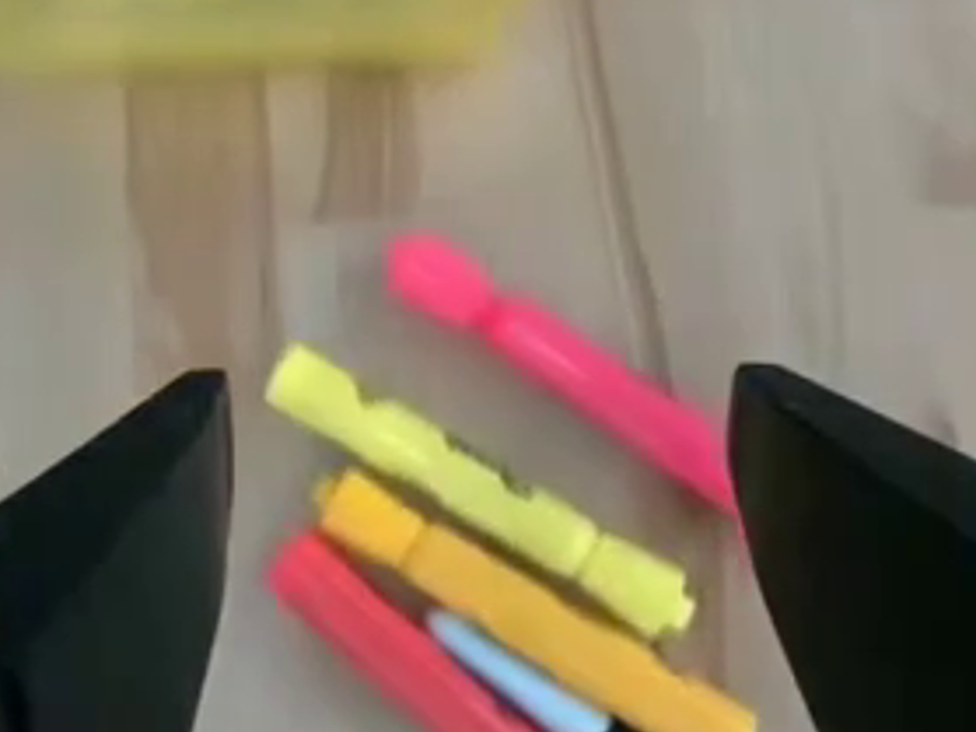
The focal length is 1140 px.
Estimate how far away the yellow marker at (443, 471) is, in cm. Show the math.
Real span ≈ 12.2 cm
Endpoints: (273, 370), (691, 619)
Span in pixels = √((691 − 273)² + (619 − 370)²) = 487 px
Depth = focal length × real span ÷ span in pixels = 1140 × 12.2 ÷ 487 = 28.6 cm
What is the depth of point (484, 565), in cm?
28.5
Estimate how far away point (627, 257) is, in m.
0.319
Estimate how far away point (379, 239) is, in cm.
32.6
